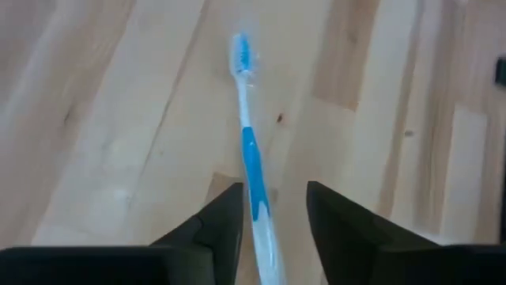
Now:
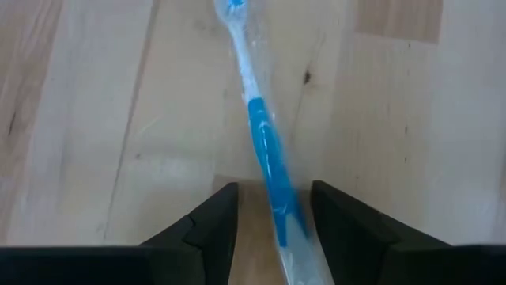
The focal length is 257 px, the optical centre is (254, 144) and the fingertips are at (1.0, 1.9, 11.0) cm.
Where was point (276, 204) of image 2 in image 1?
[252, 194]
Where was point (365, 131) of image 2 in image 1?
[310, 157]
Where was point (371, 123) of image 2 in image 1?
[314, 153]
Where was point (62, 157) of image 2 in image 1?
[104, 147]
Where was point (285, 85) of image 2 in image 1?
[266, 122]
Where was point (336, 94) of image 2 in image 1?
[296, 132]
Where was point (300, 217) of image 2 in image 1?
[267, 204]
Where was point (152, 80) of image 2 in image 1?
[179, 103]
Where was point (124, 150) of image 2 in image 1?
[153, 147]
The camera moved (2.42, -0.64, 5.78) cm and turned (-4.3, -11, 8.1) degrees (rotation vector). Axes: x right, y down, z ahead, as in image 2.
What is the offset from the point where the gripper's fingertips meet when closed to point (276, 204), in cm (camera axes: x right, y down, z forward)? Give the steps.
Same point in image 1: (252, 194)
Lens distortion: small
Without the rotation = (252, 194) rotated by (4.3, 11, -8.1) degrees = (307, 171)
Parallax in y = 171 − 204 = -33 px
Pixels from centre = 171 − 144 = 27 px
Depth = (focal length × move down − pixels from centre × move ahead) ÷ parallax = (257 × (-0.64) − 27 × 5.78) ÷ (-33) = (-164.48 − 156.06) ÷ (-33) = -320.54 ÷ (-33) = 9.7 cm
Right of the camera = (x − centre x) × depth ÷ focal length = (276 − 254) × 9.7 ÷ 257 = 0.8 cm
Down from the camera = (y − centre y) × depth ÷ focal length = (204 − 144) × 9.7 ÷ 257 = 2.3 cm
From the fingertips = (right, down, depth) − fingertips = (0.8, 2.3, 9.7) − (1.0, 1.9, 11.0) = (-0.2, 0.4, -1.3) cm
Between the fingers? yes
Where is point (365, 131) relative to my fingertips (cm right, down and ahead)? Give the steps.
Same point in image 1: (310, 157)
Lens distortion: small
Without the rotation = (310, 157) rotated by (4.3, 11, -8.1) degrees = (364, 126)
Parallax in y = 126 − 131 = -5 px, too small to triangulate
Depth by eye ≈ 10.8 cm
Right of the camera = (x − centre x) × depth ÷ focal length = (365 − 254) × 10.8 ÷ 257 = 4.7 cm
Down from the camera = (y − centre y) × depth ÷ focal length = (131 − 144) × 10.8 ÷ 257 = -0.5 cm
From the fingertips = (right, down, depth) − fingertips = (4.7, -0.5, 10.8) − (1.0, 1.9, 11.0) = (3.7, -2.4, -0.2) cm
Between the fingers? no
